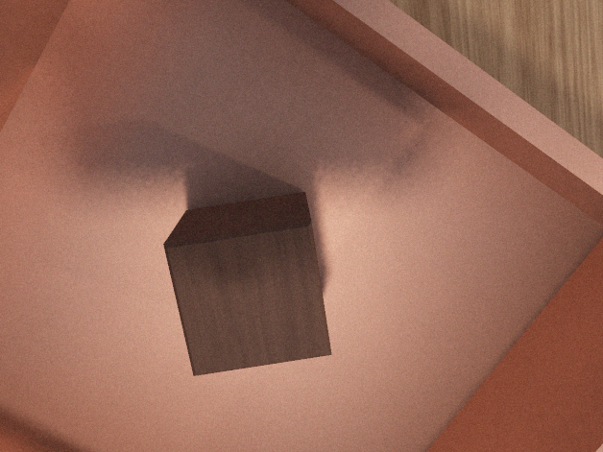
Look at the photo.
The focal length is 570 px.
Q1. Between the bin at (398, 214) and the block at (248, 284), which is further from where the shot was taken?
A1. bin

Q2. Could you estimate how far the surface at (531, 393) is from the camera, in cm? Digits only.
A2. 22.1

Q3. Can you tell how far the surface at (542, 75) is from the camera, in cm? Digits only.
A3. 22.0

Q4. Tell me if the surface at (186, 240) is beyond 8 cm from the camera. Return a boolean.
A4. True

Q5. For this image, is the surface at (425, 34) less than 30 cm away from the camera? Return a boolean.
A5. True

